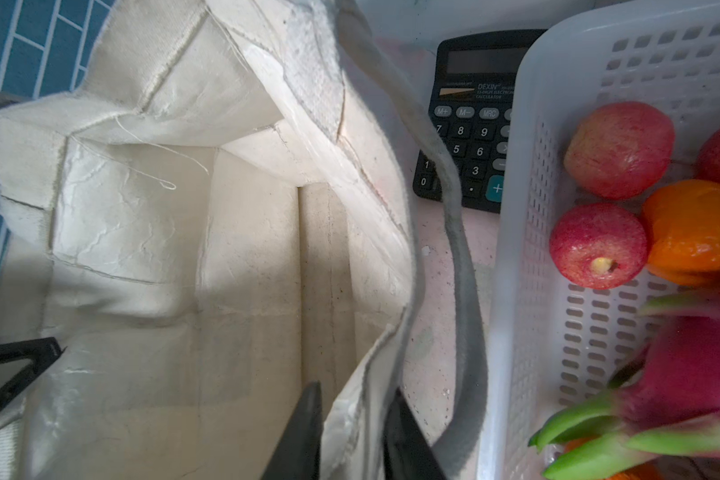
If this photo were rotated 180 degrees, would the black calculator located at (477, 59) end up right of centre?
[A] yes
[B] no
B
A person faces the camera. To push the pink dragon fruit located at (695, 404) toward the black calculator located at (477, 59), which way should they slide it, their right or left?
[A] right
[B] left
A
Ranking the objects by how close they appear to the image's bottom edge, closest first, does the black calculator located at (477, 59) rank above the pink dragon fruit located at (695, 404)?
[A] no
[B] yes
A
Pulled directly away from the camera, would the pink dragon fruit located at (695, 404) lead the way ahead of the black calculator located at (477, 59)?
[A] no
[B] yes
A
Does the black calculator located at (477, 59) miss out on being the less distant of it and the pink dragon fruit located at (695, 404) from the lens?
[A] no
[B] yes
B
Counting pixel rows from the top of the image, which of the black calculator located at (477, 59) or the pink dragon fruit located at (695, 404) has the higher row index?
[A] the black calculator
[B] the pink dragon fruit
B
